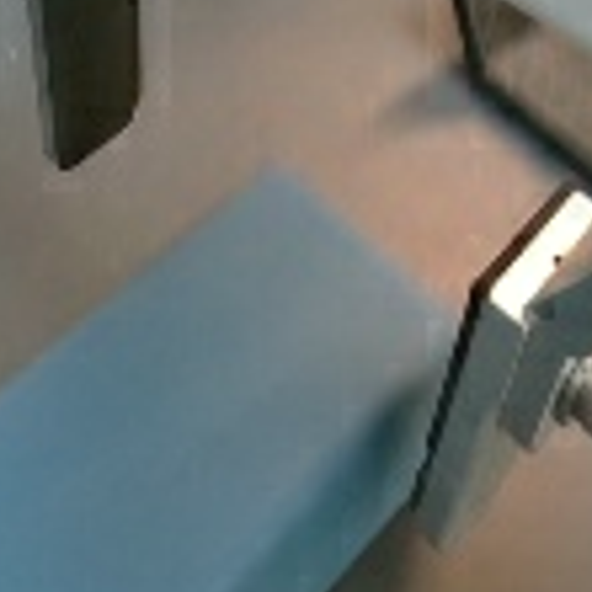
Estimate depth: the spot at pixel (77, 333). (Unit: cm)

It's 14.4 cm away.

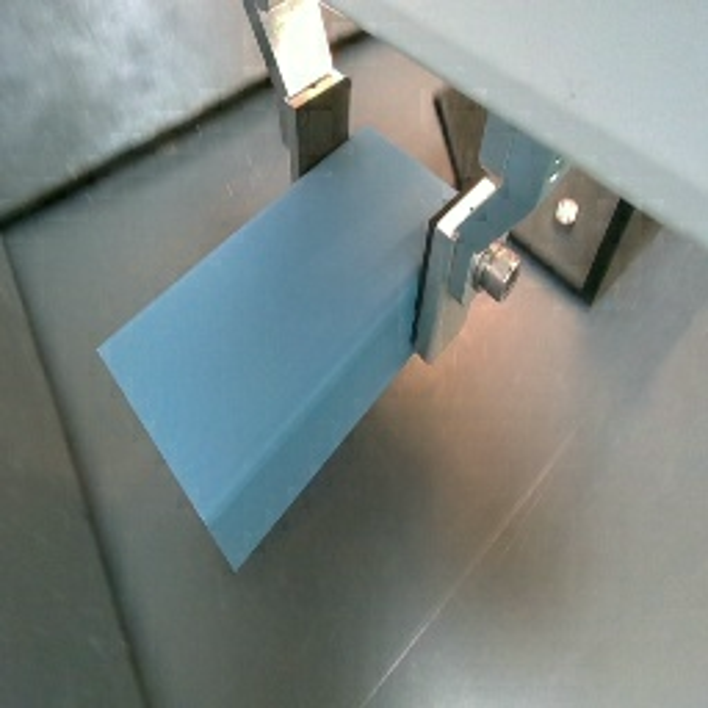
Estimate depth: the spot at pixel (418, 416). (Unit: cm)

It's 17.5 cm away.

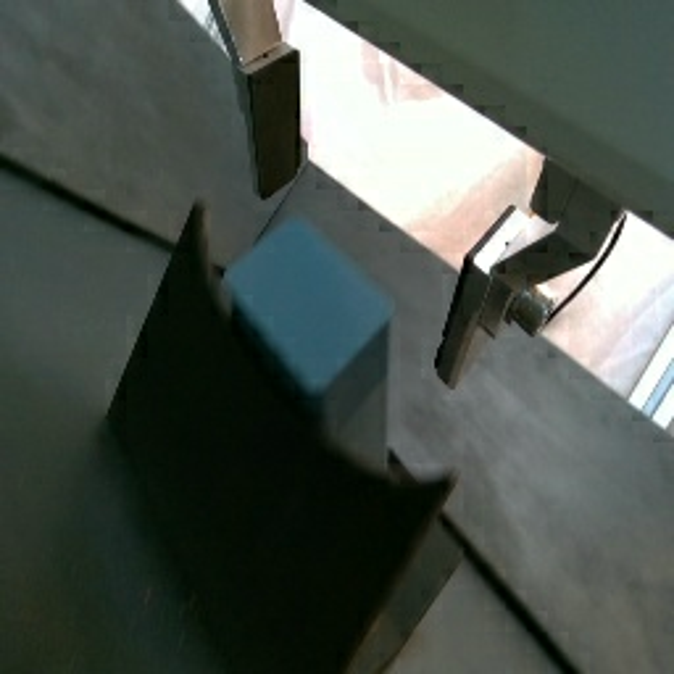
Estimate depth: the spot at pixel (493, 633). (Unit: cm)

It's 23.8 cm away.

